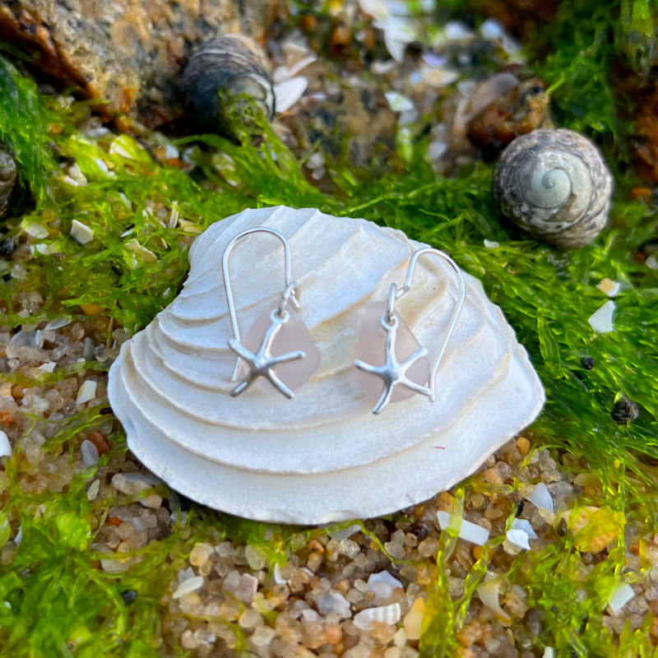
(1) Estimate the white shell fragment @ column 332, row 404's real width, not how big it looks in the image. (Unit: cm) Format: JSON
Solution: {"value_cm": 7.4}
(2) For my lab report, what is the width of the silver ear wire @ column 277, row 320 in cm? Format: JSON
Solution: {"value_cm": 1.1}
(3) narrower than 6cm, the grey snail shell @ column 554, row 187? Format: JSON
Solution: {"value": true}
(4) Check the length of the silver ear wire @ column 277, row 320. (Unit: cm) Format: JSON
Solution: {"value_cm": 2.5}
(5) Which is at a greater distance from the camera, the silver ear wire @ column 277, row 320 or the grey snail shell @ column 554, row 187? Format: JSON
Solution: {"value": "grey snail shell"}
